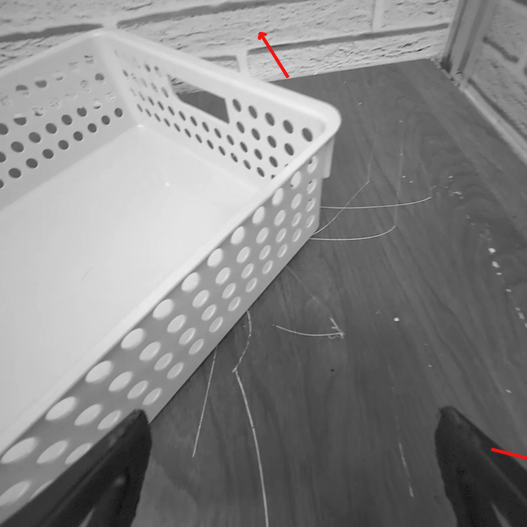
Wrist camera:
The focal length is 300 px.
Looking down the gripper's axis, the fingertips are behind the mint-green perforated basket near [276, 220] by 0.089 meters.
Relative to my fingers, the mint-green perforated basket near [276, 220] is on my left.
